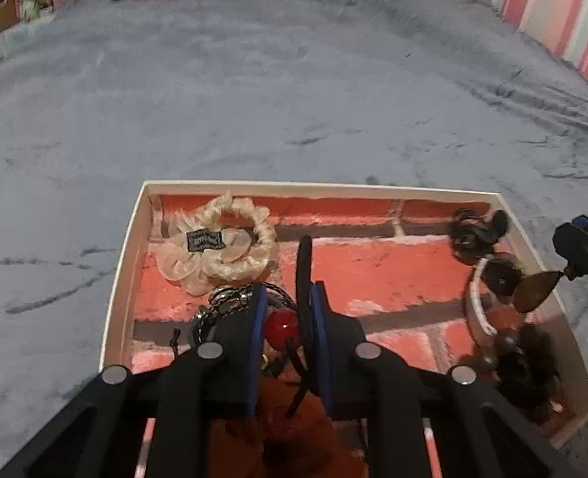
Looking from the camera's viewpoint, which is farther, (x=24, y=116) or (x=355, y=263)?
(x=24, y=116)

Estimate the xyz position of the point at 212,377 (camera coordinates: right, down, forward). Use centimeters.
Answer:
(-2.0, 3.5, 7.3)

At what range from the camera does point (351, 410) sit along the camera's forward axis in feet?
0.222

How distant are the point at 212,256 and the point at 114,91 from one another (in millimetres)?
344

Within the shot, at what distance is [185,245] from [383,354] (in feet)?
0.533

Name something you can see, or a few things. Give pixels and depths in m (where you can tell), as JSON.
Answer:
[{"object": "black elastic hair tie", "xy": [303, 281]}, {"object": "white-rimmed tray", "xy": [121, 281], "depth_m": 0.167}]

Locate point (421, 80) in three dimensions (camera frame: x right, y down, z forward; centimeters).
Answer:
(25.5, -30.5, 53.2)

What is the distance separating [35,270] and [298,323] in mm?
215

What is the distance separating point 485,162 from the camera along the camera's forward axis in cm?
37.4

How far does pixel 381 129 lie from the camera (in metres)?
0.376

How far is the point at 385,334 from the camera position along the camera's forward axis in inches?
8.07

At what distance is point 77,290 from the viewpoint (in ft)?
0.613

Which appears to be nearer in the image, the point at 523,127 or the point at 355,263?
the point at 355,263

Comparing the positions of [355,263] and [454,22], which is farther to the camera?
[454,22]

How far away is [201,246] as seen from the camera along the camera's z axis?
0.675 ft

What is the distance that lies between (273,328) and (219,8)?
3.181ft

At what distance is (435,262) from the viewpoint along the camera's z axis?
9.89 inches

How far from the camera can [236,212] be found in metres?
0.225
